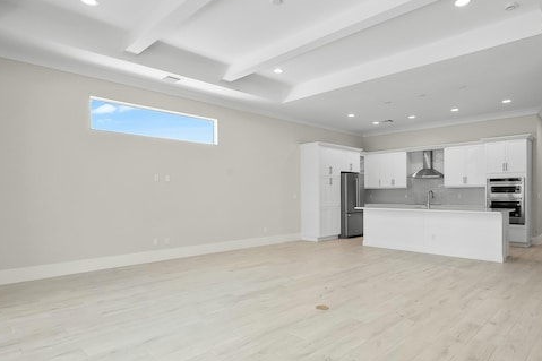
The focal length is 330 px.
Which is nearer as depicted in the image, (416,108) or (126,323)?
(126,323)

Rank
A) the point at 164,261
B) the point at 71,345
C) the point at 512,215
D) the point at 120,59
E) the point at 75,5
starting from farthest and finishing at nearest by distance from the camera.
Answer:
1. the point at 512,215
2. the point at 164,261
3. the point at 120,59
4. the point at 75,5
5. the point at 71,345

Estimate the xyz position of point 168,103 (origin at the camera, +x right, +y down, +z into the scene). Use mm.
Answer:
(-1825, -1378, 6185)

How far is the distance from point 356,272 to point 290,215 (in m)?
3.47

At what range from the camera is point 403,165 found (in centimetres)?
889

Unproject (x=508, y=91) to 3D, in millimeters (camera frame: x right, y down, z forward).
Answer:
(4348, -1632, 5788)

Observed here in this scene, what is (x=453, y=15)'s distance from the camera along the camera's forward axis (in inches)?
150

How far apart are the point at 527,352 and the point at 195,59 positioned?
5.43 meters

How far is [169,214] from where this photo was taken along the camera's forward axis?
607 centimetres

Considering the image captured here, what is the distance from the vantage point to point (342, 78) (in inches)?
229

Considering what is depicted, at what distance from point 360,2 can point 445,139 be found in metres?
5.96

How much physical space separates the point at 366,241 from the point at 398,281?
9.65ft

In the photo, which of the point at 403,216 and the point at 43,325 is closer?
the point at 43,325

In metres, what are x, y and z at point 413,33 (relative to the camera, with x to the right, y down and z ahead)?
(1.89, -1.93, 4.29)

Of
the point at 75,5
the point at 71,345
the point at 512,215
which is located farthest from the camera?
the point at 512,215

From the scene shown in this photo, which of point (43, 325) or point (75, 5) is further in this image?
point (75, 5)

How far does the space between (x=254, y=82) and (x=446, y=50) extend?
131 inches

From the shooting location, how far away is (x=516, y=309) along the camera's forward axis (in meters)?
3.08

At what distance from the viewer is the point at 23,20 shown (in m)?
4.11

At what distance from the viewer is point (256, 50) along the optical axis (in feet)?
16.7

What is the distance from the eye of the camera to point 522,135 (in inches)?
263

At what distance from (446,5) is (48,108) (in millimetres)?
5337

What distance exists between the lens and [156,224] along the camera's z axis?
591 centimetres
